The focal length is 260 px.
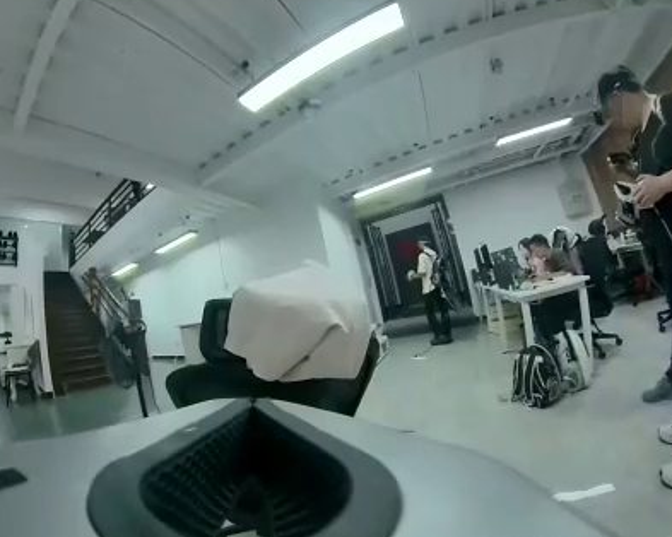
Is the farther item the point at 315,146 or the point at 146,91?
the point at 315,146

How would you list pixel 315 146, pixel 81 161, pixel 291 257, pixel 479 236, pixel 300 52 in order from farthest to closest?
1. pixel 479 236
2. pixel 291 257
3. pixel 315 146
4. pixel 81 161
5. pixel 300 52

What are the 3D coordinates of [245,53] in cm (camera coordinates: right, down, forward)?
(-58.6, -166.7, 156.8)

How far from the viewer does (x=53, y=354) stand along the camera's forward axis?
2.072 meters

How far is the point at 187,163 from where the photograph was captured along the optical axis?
8.752ft

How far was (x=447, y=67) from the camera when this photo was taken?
226.8 centimetres

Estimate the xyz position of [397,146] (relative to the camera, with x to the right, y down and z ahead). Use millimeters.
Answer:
(965, -1778, 3732)

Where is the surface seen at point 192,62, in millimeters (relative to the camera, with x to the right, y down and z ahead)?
(-980, -1608, 1450)

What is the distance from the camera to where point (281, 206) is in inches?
152.76

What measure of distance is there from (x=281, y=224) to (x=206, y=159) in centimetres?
149.6

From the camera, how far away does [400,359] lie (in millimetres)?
3763

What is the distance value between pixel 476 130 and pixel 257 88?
11.499ft

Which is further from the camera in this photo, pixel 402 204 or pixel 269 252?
pixel 402 204

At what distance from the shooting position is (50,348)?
2057mm

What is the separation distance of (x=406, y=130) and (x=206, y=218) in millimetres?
3607

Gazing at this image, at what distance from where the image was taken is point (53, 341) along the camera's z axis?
2138mm

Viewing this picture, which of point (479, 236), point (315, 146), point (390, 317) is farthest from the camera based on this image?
point (390, 317)

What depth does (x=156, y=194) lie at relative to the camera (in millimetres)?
3206

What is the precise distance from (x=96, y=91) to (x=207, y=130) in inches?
45.87

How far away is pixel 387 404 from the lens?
2376 mm

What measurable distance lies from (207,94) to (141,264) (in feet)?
14.998

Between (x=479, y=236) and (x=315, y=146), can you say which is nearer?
(x=315, y=146)

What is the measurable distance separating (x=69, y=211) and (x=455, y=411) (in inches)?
344.37
